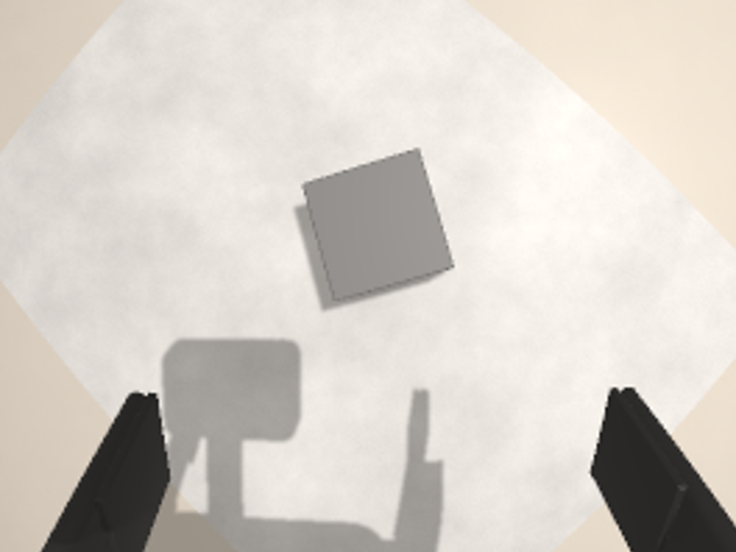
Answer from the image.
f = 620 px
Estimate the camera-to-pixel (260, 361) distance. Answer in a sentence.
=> The depth of pixel (260, 361) is 36cm.
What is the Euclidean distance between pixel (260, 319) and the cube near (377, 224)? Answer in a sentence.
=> The actual distance between pixel (260, 319) and the cube near (377, 224) is close to 11cm.
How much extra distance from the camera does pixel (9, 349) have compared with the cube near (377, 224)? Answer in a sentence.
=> Measured from the camera, pixel (9, 349) sits behind the cube near (377, 224) by 9cm.
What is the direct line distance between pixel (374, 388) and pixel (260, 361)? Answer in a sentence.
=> The segment joining pixel (374, 388) and pixel (260, 361) has a length of 7cm.
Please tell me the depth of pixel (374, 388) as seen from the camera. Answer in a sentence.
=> The camera is separated from pixel (374, 388) by 36cm.
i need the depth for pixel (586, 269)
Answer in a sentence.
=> The depth of pixel (586, 269) is 34cm.
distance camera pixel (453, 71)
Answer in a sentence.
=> Along the camera's viewing axis, pixel (453, 71) is 35cm out.
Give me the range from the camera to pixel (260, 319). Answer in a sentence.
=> From the lens, pixel (260, 319) is about 36cm away.
